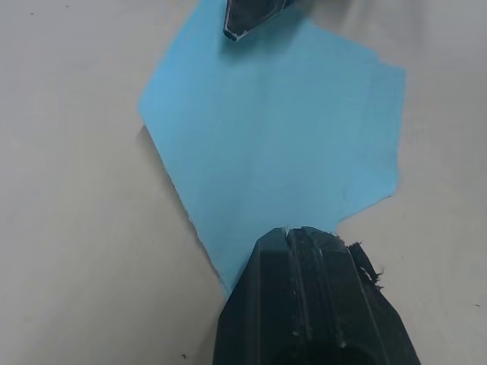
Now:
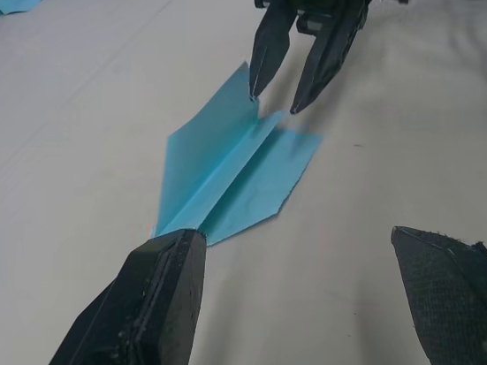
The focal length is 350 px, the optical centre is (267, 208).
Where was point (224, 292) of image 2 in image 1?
hidden
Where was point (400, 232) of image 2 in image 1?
on the gripper
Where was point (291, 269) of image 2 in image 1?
[442, 278]
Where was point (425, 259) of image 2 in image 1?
on the gripper
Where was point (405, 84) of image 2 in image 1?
out of view
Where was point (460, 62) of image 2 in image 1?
out of view
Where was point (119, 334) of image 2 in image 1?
on the gripper
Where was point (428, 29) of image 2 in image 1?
out of view
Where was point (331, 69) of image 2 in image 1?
moved
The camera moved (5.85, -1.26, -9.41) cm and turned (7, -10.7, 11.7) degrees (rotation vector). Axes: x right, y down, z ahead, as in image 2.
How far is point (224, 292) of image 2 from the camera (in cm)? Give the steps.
Match in image 1: hidden, so can't triangulate
Estimated depth ~ 17.9 cm
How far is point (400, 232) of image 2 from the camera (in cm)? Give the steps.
Match in image 1: it moves with the camera, so can't triangulate
Estimated depth ~ 9.8 cm
